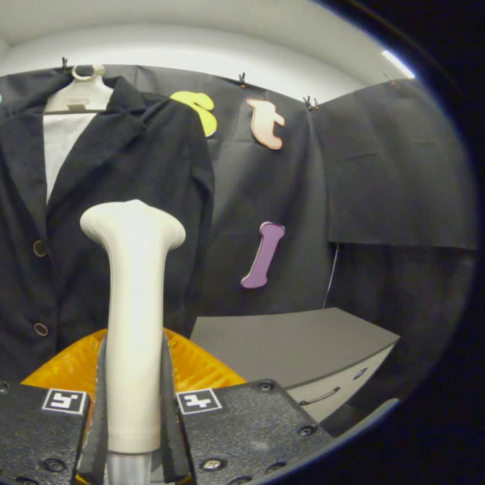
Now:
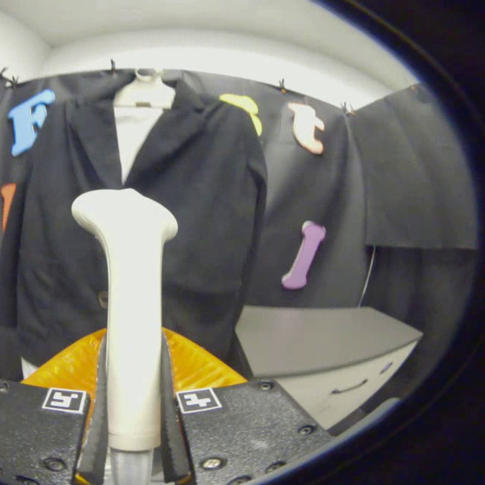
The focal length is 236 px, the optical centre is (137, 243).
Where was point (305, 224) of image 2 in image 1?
[263, 224]
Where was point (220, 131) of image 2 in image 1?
[161, 135]
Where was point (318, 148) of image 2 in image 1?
[277, 144]
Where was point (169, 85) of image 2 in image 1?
[108, 84]
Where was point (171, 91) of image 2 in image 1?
[109, 92]
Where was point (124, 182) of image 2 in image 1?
[48, 201]
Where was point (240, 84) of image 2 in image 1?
[196, 79]
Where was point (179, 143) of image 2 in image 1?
[110, 152]
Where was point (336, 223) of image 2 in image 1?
[296, 221]
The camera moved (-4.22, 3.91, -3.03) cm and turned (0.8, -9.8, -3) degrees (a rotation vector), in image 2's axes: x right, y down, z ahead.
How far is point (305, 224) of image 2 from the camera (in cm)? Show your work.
Same point in image 1: (263, 224)
Lens distortion: too large to triangulate
Depth: about 75.0 cm
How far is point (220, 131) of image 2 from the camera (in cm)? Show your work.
Same point in image 1: (161, 135)
Lens distortion: too large to triangulate
Depth: about 33.9 cm
